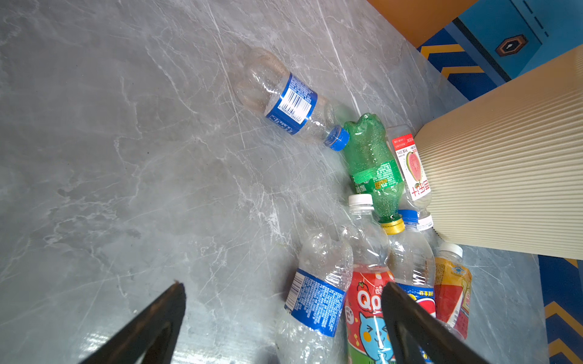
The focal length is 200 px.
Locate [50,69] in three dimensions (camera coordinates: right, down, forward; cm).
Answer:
(-21.8, -9.5, 18.9)

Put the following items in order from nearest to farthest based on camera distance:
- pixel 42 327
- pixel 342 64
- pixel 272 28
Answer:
pixel 42 327, pixel 272 28, pixel 342 64

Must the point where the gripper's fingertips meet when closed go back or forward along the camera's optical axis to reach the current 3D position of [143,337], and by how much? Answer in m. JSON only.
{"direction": "back", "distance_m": 0.030}

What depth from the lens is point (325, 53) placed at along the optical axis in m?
0.349

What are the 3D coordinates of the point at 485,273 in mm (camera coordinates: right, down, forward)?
(424, 188, 431)

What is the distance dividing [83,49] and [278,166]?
0.228m

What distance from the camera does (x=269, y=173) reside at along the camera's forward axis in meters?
0.263

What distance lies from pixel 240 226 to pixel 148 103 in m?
0.159

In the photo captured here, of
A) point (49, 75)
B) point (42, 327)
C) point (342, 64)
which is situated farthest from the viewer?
point (342, 64)

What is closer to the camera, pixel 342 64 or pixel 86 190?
pixel 86 190

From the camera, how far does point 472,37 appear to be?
44.8 cm

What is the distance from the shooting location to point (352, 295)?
24.3 cm

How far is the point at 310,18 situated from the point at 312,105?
20.7 centimetres

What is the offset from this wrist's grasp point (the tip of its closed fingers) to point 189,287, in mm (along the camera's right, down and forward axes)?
(-95, 51, 110)

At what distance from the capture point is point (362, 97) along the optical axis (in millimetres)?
368

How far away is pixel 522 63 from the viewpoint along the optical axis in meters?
0.461

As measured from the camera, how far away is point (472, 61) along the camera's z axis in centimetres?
48.7

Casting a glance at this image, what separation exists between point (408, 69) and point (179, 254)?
0.543 meters

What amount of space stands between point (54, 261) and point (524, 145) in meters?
0.487

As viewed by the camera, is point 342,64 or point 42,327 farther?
point 342,64

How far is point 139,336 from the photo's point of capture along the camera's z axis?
0.063 meters

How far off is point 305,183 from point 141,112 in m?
0.204

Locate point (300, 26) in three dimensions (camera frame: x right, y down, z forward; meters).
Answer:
(0.027, -0.233, 0.335)

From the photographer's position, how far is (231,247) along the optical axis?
227 mm

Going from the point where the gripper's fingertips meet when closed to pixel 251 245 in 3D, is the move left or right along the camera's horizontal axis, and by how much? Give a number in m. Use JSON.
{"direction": "left", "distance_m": 0.038}

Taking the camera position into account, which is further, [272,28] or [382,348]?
[272,28]

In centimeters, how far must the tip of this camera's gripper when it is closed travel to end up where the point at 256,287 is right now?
15.5
